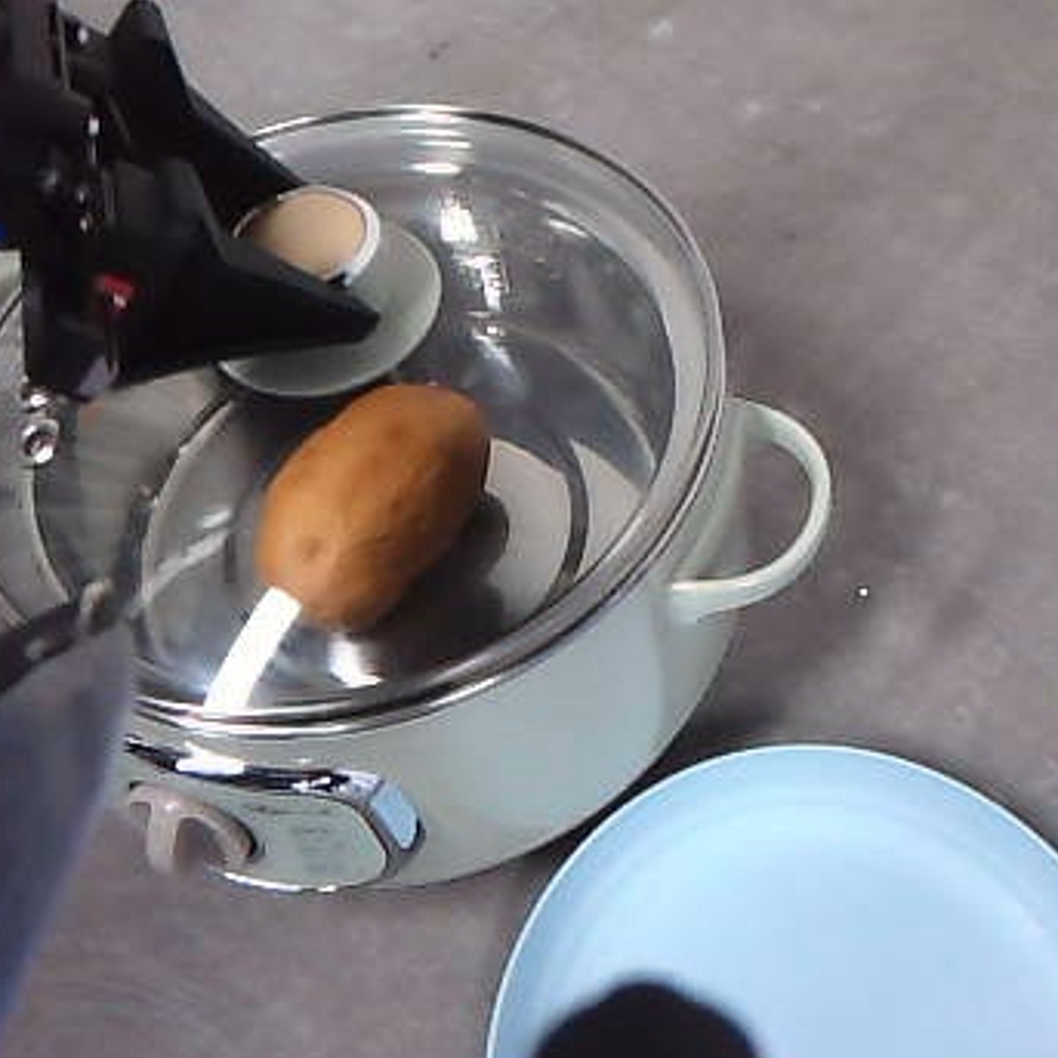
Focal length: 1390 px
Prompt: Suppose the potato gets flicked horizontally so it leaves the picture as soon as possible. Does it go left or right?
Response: left

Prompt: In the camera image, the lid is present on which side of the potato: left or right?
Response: right

